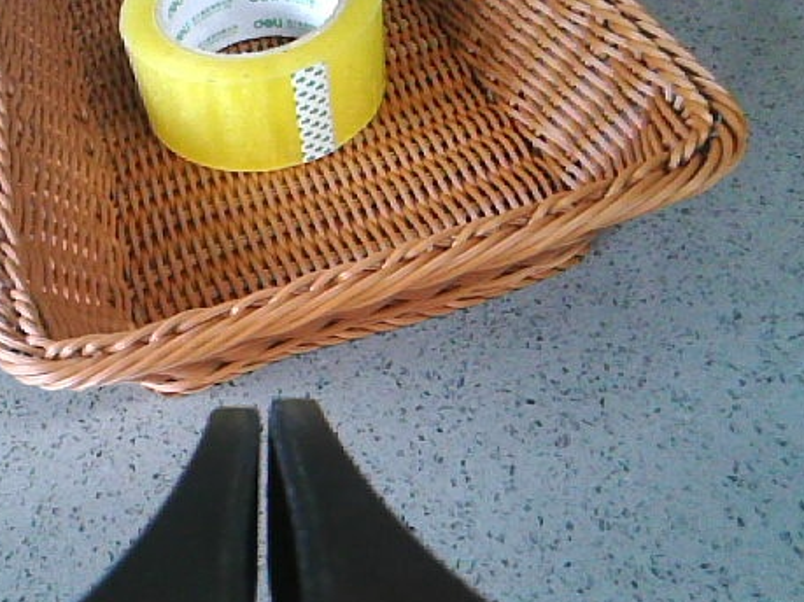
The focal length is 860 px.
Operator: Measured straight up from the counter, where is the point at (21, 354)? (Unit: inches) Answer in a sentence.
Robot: Relative to the counter, the height of the point at (21, 354) is 2.7 inches.
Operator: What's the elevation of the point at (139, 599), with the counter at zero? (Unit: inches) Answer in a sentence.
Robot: The point at (139, 599) is 7.6 inches above the counter.
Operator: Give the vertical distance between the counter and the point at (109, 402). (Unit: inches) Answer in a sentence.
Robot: The point at (109, 402) is 0.0 inches above the counter.
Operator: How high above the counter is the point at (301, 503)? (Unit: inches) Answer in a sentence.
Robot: The point at (301, 503) is 7.2 inches above the counter.
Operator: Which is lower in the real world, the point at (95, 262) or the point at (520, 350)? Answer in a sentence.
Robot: Of the point at (95, 262) and the point at (520, 350), the point at (520, 350) is lower.
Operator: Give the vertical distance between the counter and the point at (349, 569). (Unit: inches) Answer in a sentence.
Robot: The point at (349, 569) is 7.5 inches above the counter.
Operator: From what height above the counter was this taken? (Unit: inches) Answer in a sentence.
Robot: The camera is 10.4 inches above the counter.
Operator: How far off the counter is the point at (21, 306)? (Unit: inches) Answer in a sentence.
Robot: Measured up from the counter, the point at (21, 306) is at 2.7 inches.
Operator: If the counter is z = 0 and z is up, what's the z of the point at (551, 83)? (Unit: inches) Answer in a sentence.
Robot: The point at (551, 83) is 1.3 inches above the counter.
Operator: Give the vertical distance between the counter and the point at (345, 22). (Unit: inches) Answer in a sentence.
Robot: Relative to the counter, the height of the point at (345, 22) is 2.4 inches.
